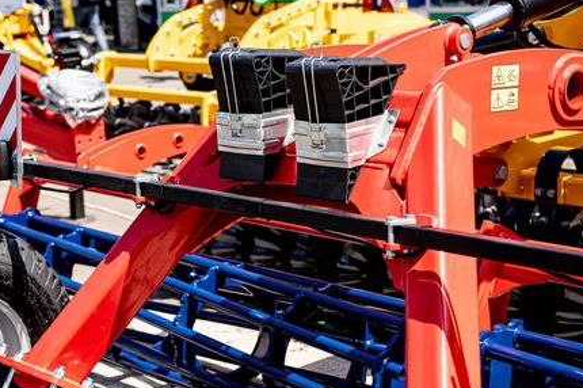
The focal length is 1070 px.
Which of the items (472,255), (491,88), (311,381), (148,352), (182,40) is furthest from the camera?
(182,40)

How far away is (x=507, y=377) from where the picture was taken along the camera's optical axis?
3.13 m

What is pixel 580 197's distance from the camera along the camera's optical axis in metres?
4.20

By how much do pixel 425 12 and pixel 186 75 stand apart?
571 cm

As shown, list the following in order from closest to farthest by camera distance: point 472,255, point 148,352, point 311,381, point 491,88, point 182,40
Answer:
1. point 472,255
2. point 491,88
3. point 311,381
4. point 148,352
5. point 182,40

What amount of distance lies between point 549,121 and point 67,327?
1406 mm

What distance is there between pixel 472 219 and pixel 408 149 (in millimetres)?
231

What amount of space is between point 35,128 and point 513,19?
13.4ft

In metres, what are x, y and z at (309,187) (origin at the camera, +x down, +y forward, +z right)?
(-0.01, 2.55, 0.04)

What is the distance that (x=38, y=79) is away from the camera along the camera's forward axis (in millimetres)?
6631

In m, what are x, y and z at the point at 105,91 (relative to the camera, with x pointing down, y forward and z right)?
(-0.61, 6.32, -1.11)

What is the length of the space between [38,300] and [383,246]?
140 cm

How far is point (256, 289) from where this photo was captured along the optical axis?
3.84m

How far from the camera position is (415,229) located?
7.74ft

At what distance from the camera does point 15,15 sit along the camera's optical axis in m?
9.56

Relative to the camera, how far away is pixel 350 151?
247 centimetres

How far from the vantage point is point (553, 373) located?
117 inches

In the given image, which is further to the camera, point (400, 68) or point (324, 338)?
point (324, 338)

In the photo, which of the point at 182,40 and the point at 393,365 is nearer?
the point at 393,365

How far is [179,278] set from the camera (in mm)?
4310

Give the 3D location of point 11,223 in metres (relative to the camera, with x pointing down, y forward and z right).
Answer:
(0.13, 4.67, -1.24)

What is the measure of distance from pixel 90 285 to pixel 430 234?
42.0 inches

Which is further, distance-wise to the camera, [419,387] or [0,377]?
[0,377]
